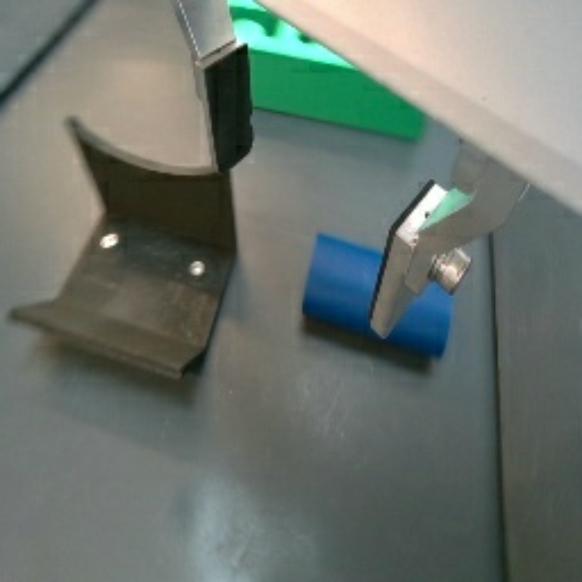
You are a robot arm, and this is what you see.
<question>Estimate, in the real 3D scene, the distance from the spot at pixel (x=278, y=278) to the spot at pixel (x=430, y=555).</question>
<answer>17.4 cm.</answer>
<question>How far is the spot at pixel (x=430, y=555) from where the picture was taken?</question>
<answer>20.9 cm.</answer>
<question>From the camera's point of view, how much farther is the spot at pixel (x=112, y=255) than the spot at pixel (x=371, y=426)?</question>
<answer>4.4 cm.</answer>
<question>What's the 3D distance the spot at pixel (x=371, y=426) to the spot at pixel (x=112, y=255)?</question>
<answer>22.1 cm.</answer>
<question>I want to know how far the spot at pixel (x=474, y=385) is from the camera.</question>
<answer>25.4 cm.</answer>
